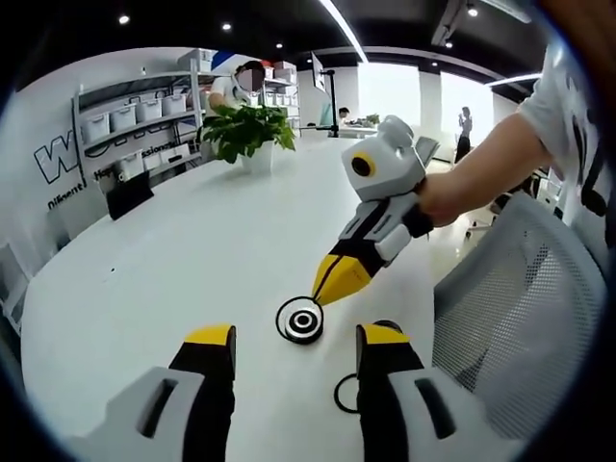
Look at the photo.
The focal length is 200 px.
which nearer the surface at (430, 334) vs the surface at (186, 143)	The surface at (430, 334)
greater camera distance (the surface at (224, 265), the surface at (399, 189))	The surface at (224, 265)
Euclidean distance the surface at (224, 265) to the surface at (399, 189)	29 centimeters
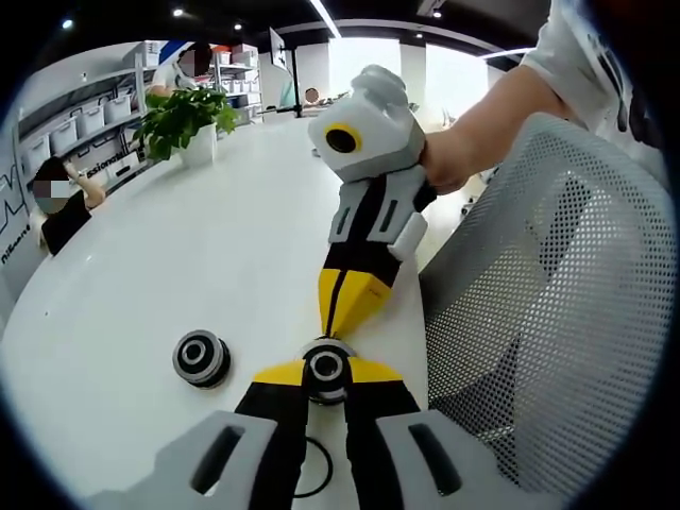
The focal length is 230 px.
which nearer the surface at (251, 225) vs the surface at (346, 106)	The surface at (346, 106)
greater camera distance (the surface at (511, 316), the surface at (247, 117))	The surface at (247, 117)
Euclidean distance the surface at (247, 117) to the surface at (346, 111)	400 centimeters
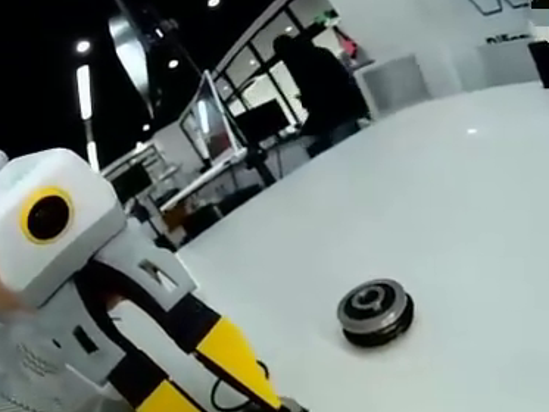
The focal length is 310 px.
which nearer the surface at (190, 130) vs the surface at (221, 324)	The surface at (221, 324)
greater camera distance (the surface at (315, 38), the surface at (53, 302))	The surface at (315, 38)
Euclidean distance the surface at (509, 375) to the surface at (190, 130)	478 centimeters
